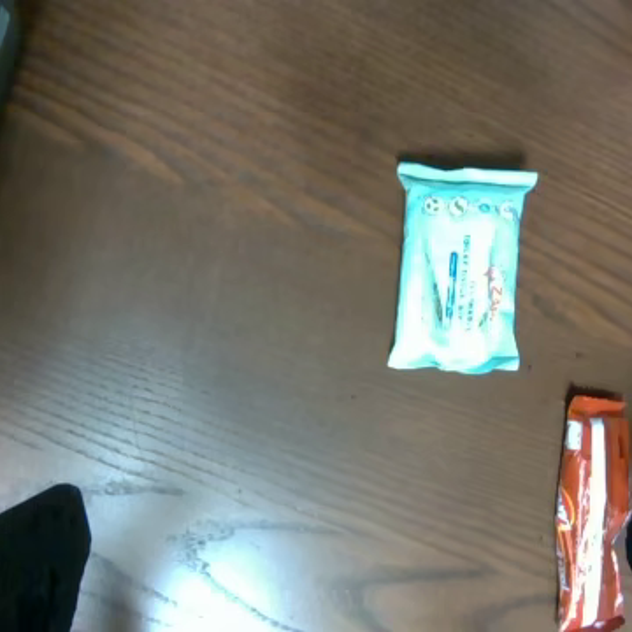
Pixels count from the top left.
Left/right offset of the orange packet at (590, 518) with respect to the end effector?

Roughly 171 millimeters to the right for the orange packet at (590, 518).

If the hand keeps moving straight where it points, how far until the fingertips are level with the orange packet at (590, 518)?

Roughly 233 millimeters.

